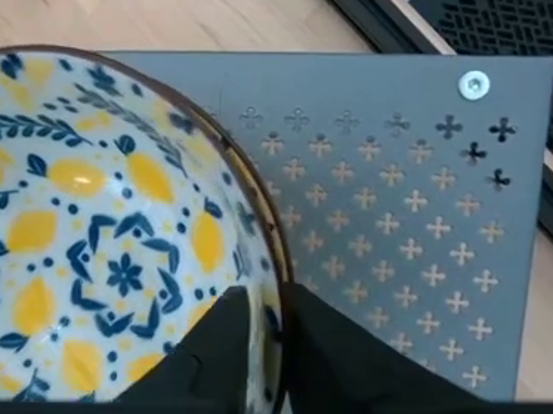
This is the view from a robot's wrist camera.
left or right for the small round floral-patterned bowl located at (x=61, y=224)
left
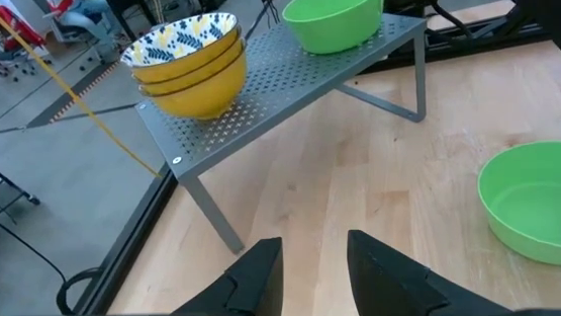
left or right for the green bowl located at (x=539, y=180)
right
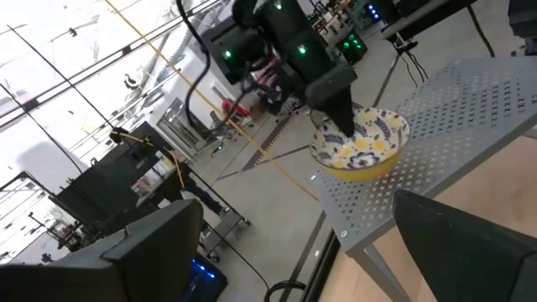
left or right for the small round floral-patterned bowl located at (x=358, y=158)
right
